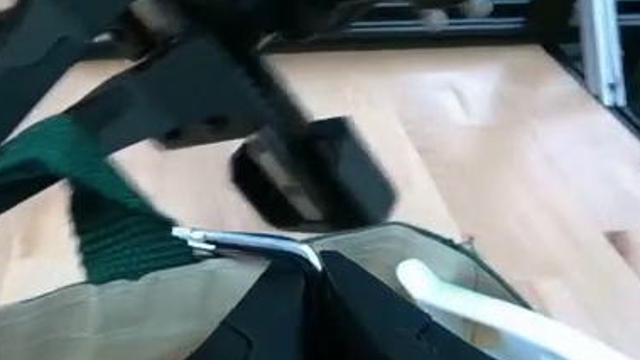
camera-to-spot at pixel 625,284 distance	353 mm.
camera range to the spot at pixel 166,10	136 mm.
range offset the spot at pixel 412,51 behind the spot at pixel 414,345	482 mm.
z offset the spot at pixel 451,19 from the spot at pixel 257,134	408 mm.
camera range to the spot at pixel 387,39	544 mm.
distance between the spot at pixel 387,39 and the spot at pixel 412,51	28 mm.
